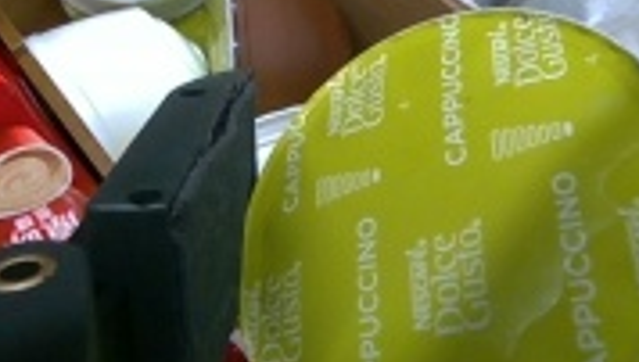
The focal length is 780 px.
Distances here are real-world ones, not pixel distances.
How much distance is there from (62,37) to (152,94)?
0.025 m

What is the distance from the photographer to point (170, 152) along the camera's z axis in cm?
7.8

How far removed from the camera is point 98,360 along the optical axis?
2.28 inches

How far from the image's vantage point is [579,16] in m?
0.160

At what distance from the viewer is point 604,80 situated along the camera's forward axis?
0.238 feet

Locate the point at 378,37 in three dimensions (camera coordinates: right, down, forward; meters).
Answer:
(0.014, -0.034, 0.180)

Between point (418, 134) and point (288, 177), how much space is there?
1.5cm

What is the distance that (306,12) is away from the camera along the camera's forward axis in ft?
0.588

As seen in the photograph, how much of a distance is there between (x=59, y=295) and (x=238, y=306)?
0.024 m

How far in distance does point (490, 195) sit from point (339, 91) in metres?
0.022

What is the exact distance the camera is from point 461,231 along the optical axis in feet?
0.239

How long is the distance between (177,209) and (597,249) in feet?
0.120

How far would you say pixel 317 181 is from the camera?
0.082m

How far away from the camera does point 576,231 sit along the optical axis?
6.9cm

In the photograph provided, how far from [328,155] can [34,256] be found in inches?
1.18

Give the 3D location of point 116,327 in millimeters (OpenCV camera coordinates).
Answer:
(-17, 12, 70)

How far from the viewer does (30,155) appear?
0.439 feet

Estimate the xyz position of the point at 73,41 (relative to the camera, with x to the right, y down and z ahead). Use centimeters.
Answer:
(-5.3, -3.0, 16.9)
